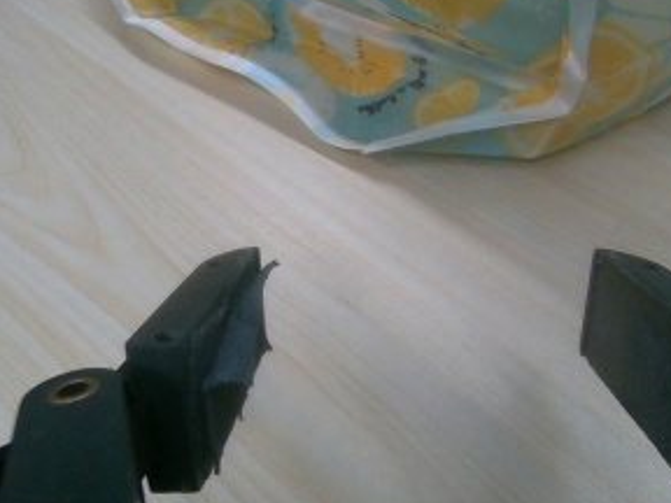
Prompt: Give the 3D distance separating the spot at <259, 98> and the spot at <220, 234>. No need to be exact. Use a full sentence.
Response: A string stretched from the spot at <259, 98> to the spot at <220, 234> would measure 55 mm.

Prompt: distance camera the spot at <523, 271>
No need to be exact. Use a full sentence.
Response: Seen from the camera, the spot at <523, 271> lies at a depth of 141 mm.

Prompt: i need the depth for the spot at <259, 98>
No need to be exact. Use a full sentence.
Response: The photo places the spot at <259, 98> at a depth of 182 mm.

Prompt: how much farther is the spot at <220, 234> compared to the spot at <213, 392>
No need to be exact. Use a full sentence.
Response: Relative to the spot at <213, 392>, the spot at <220, 234> is further back by 87 mm.

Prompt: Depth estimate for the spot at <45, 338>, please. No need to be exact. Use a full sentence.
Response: As far as I can tell, the spot at <45, 338> is 150 mm from the camera.

